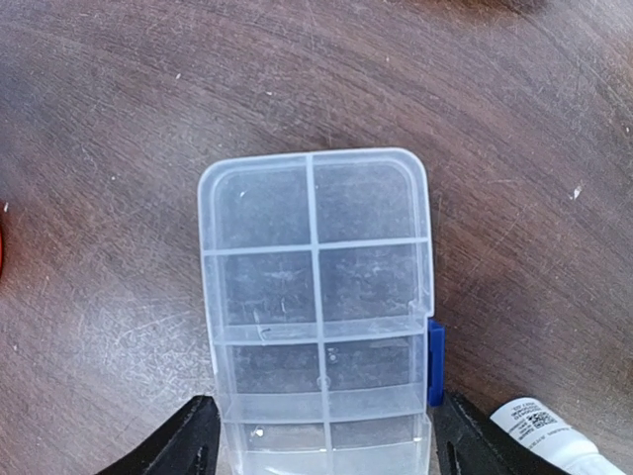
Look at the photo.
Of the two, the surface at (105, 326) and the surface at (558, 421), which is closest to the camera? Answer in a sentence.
That would be the surface at (558, 421).

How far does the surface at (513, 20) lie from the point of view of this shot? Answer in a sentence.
I'd say 10.9 cm.

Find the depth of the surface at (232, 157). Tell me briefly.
Roughly 10.8 cm from the viewpoint.

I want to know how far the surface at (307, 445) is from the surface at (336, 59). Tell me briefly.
Best guess: 13.9 cm.

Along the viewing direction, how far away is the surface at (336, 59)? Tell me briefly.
Approximately 10.9 cm.

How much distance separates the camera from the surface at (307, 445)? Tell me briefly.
Estimated at 10.5 cm.

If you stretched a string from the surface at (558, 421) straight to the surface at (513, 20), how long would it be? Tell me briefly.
Around 16.0 cm.

